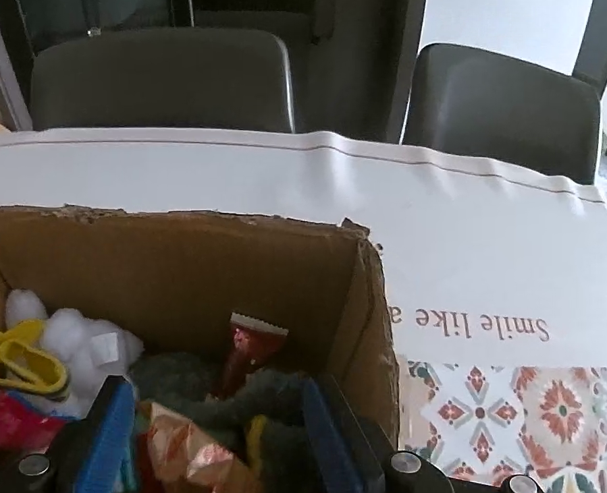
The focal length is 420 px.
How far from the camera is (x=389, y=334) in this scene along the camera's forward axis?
15.7 centimetres

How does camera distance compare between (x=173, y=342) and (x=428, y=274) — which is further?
(x=428, y=274)

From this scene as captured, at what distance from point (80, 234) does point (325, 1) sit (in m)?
1.42

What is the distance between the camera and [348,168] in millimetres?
472

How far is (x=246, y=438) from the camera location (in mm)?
188

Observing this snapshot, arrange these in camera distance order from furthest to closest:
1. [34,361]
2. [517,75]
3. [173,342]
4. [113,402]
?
[517,75] > [173,342] > [34,361] > [113,402]

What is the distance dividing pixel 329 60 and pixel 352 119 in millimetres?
259

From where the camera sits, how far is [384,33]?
4.408 feet

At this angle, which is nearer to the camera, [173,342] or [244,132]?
[173,342]

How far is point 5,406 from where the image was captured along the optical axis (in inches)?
6.10

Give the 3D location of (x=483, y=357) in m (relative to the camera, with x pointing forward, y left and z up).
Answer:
(0.325, -0.158, -0.090)

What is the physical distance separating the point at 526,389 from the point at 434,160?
0.968 feet

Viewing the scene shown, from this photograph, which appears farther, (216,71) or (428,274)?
(216,71)

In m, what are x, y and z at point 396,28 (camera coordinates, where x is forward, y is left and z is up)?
(1.233, -0.338, 0.719)

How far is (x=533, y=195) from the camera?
19.03 inches

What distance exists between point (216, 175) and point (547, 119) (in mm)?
514

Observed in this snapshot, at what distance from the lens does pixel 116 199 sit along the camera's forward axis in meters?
0.41

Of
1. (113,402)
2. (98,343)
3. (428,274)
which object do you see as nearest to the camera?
(113,402)

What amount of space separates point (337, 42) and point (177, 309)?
142.9 cm

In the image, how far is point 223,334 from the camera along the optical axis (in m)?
0.26

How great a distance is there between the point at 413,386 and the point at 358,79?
1.41 meters

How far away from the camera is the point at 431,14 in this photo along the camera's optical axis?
109.2 cm

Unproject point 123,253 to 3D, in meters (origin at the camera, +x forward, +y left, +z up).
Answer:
(0.204, 0.094, -0.003)
